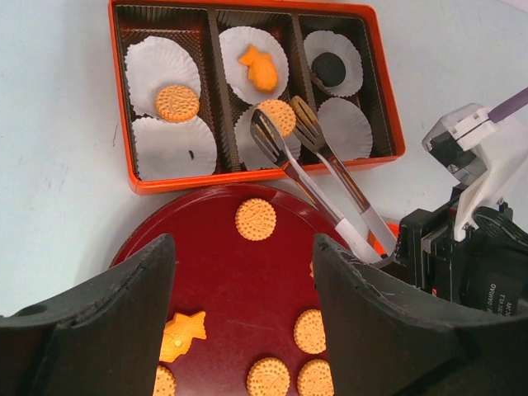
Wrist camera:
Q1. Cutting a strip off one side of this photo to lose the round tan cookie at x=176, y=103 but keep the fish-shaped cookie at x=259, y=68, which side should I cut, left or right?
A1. Left

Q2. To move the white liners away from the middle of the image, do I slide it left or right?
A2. Left

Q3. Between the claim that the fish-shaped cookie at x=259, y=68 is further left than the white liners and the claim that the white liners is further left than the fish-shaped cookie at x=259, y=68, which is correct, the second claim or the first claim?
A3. The second claim

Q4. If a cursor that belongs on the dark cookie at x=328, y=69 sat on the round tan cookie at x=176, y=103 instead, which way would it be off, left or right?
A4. Left

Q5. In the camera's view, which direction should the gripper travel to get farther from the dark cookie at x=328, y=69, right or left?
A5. Left

